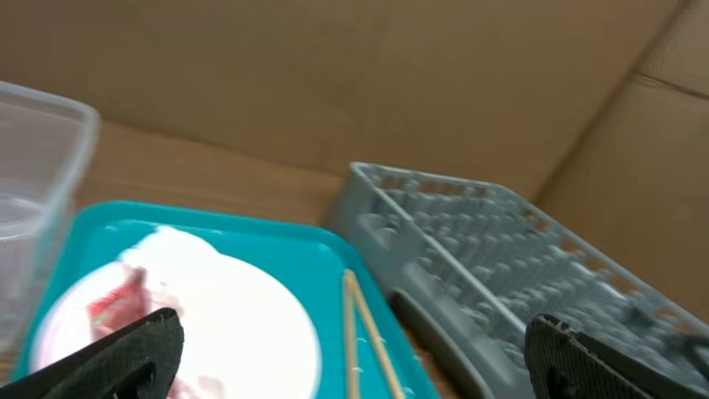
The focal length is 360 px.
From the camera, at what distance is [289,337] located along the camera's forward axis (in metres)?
0.31

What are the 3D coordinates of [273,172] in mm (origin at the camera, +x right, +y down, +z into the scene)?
(-140, -48, 608)

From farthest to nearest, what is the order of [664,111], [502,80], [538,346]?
[664,111] > [502,80] > [538,346]

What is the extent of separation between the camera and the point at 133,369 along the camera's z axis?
0.246ft

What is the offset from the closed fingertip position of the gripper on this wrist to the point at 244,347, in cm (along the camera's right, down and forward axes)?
(-9.0, 8.5, 19.6)

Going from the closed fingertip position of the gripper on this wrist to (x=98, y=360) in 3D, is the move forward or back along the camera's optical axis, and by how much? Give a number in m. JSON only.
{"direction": "back", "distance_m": 0.030}

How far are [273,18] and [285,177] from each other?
24.4 cm

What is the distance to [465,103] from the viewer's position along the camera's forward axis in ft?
2.41

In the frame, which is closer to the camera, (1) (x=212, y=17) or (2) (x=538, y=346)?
(2) (x=538, y=346)

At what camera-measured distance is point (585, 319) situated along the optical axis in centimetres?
56.8

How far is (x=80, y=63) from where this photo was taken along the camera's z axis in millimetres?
474

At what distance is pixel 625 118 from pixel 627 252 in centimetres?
32.7

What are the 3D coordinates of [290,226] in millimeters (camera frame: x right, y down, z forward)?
(-82, 33, 457)

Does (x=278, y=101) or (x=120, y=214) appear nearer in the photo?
(x=120, y=214)

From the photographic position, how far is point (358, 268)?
1.480 ft

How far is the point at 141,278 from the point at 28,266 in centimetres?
7.2

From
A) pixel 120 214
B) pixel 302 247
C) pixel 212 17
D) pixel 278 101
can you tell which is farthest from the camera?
pixel 278 101

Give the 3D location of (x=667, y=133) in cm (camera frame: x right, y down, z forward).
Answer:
(70.7, -15.3, 80.7)

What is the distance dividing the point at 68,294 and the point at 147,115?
14.45 inches

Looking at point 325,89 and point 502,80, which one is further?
point 502,80

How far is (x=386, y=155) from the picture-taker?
2.406 feet

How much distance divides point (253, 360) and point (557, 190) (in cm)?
95.7

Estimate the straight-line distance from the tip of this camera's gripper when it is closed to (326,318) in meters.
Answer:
0.29

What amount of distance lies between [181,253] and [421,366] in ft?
0.81

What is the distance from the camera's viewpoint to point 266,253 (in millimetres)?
415

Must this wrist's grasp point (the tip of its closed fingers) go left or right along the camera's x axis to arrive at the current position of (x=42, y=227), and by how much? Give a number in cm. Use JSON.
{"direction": "left", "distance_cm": 16.7}

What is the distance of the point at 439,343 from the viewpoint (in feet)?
1.26
